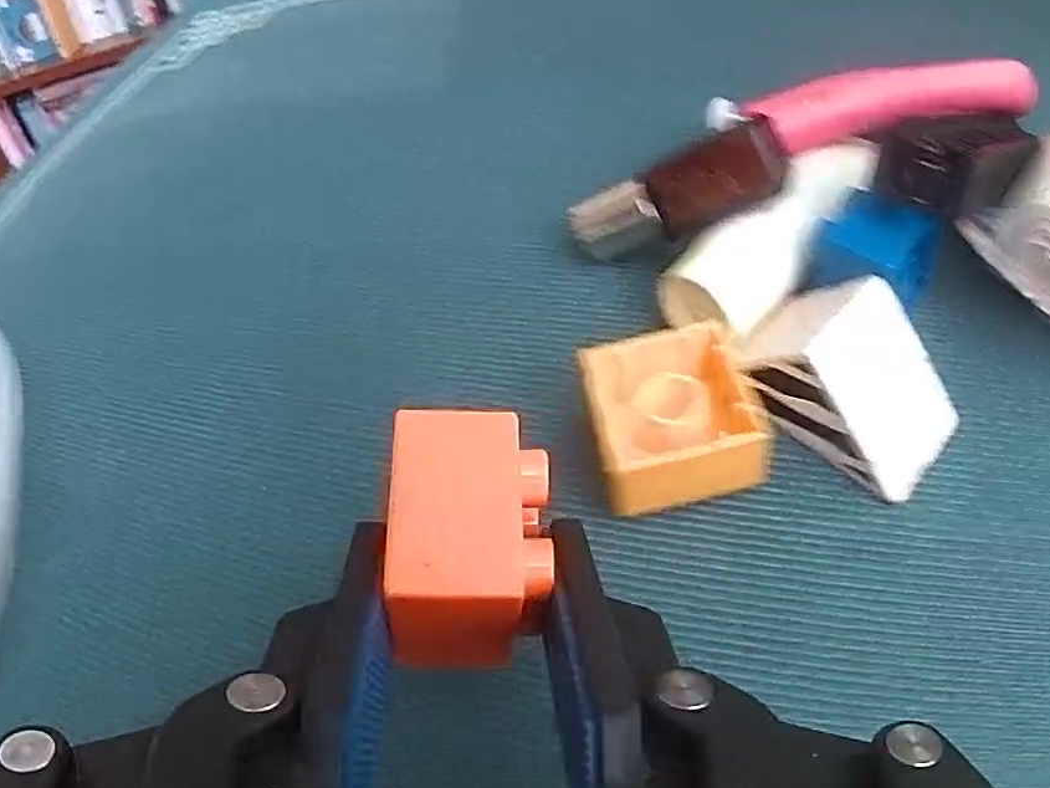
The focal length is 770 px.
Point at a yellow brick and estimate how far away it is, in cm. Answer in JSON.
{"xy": [672, 435], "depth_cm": 14.4}
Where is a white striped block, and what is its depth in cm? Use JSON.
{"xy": [865, 392], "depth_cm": 13.8}
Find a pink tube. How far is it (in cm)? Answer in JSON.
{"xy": [896, 100], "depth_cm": 18.7}
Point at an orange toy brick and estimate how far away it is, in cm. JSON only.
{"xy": [455, 535], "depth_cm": 10.6}
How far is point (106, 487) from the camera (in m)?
0.196
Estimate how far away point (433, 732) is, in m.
0.133
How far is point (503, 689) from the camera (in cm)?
13.6
